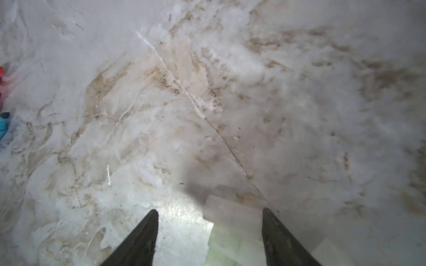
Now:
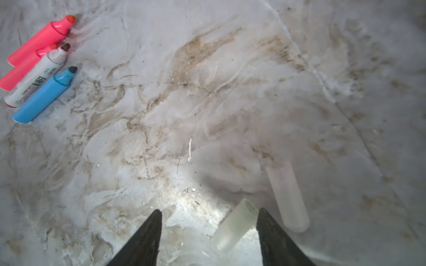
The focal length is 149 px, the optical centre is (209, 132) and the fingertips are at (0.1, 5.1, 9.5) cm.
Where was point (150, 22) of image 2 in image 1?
[64, 64]
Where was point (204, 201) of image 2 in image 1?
[125, 219]
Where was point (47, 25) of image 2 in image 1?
out of view
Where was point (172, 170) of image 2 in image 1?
[97, 196]
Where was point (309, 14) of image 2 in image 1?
[175, 46]
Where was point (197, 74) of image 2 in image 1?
[104, 106]
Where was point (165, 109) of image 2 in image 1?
[85, 141]
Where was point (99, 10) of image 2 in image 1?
[23, 58]
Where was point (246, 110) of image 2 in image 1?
[144, 133]
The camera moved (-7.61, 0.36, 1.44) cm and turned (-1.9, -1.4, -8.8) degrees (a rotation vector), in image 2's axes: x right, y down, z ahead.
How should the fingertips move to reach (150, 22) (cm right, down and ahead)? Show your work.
In image 1: (64, 64)
Lens distortion: small
Corrected for the turn = (64, 64) rotated by (1.9, 1.4, 8.8) degrees = (81, 38)
Disparity in x = 81 - 150 = -69 px
Pixels from centre = 81 - 209 = -128 px
Depth = (focal length * move right - pixels from centre * move ahead) / disparity = (149 * (-7.61) - (-128) * 1.44) / (-69) = (-1133.89 - (-184.32)) / (-69) = -949.57 / (-69) = 13.8 cm
Right of the camera ≈ -5.4 cm
Down from the camera ≈ -9.5 cm
Offset = (right, down, depth) - fingertips = (-5.4, -9.5, 13.8) - (0.1, 5.1, 9.5) = (-5.5, -14.6, 4.3) cm
Would the fingertips close on that exact spot? no
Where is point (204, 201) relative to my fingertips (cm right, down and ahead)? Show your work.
In image 1: (125, 219)
Lens distortion: small
Corrected for the turn = (125, 219) rotated by (1.9, 1.4, 8.8) degrees = (120, 198)
Disparity in x = 120 - 204 = -84 px
Pixels from centre = 120 - 209 = -89 px
Depth = (focal length * move right - pixels from centre * move ahead) / disparity = (149 * (-7.61) - (-89) * 1.44) / (-84) = (-1133.89 - (-128.16)) / (-84) = -1005.73 / (-84) = 12.0 cm
Right of the camera ≈ -0.5 cm
Down from the camera ≈ 5.1 cm
Offset = (right, down, depth) - fingertips = (-0.5, 5.1, 12.0) - (0.1, 5.1, 9.5) = (-0.6, 0.0, 2.5) cm
Would the fingertips close on that exact spot? no
